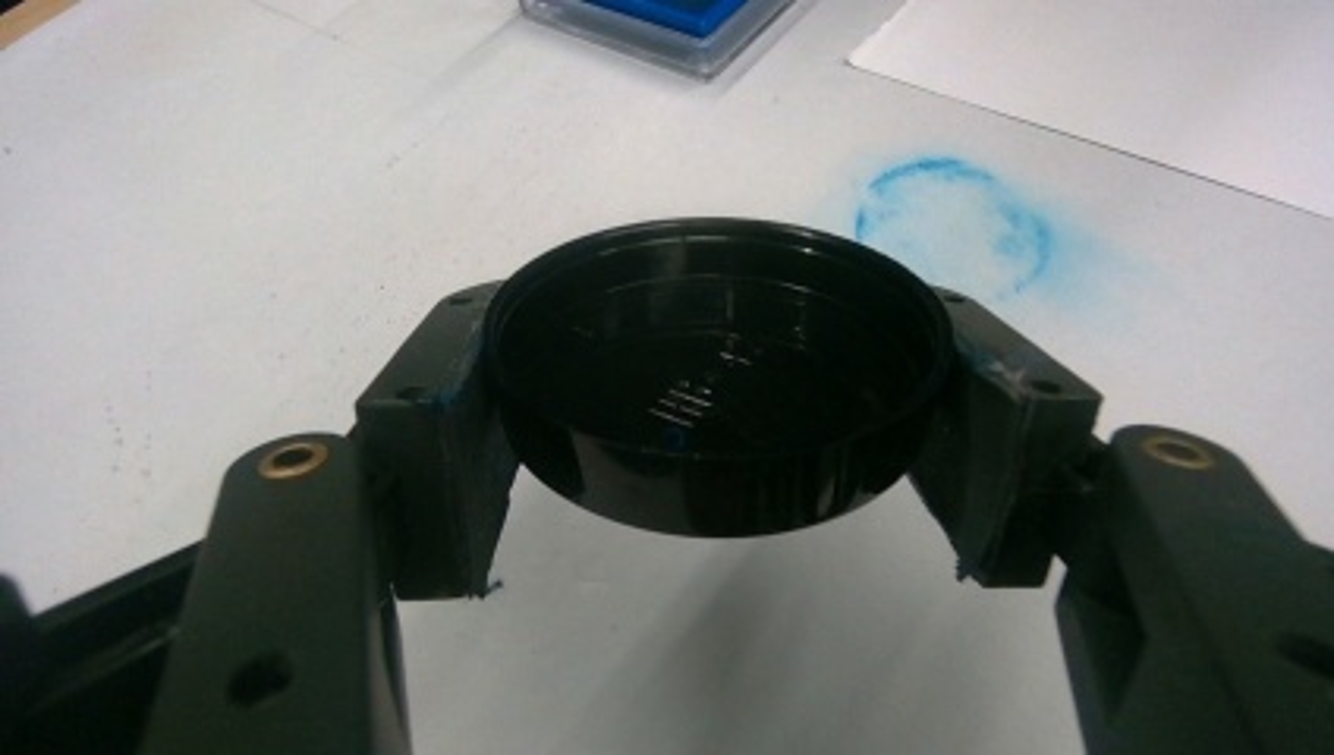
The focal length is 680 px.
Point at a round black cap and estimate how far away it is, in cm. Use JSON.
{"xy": [715, 379], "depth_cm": 10.3}
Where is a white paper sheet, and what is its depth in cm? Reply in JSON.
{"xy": [1149, 77], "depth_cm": 18.4}
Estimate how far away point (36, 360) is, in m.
0.194
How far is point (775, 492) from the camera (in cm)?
7.3
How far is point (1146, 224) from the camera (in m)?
0.160
